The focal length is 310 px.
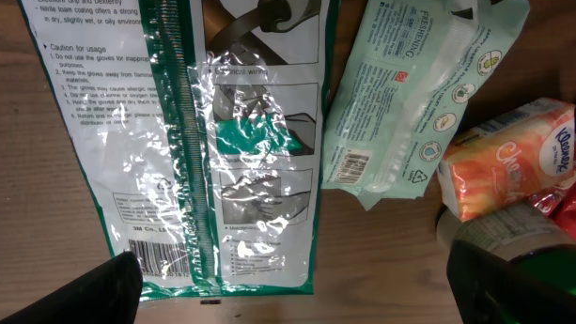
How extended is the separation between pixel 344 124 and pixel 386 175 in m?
0.047

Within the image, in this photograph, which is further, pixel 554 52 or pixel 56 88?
pixel 554 52

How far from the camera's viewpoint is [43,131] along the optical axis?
0.520 feet

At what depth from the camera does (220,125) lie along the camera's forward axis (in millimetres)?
151

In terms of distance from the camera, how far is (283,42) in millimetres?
134

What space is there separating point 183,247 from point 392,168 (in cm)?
13.8

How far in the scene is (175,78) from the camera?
137 millimetres

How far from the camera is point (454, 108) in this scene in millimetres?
167

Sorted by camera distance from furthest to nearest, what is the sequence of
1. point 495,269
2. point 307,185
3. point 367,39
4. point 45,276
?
point 45,276 > point 307,185 > point 367,39 > point 495,269

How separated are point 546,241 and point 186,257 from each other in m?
0.213

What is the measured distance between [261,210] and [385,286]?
0.155m

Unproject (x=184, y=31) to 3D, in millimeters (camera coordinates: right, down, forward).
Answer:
(-43, -55, 126)

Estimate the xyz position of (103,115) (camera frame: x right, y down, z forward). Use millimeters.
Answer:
(-89, -22, 146)

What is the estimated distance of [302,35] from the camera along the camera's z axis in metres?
0.135

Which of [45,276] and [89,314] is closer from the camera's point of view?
[89,314]

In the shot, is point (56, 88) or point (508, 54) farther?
point (508, 54)

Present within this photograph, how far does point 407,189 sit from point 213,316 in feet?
0.617

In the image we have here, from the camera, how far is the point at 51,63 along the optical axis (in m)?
0.133

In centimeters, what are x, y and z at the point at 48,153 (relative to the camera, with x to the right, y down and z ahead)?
(-13.2, -0.5, 16.5)

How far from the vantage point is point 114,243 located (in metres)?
0.191

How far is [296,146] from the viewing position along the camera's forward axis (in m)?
0.160

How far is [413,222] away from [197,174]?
0.533 feet

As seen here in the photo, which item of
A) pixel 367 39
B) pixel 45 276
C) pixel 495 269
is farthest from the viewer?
pixel 45 276
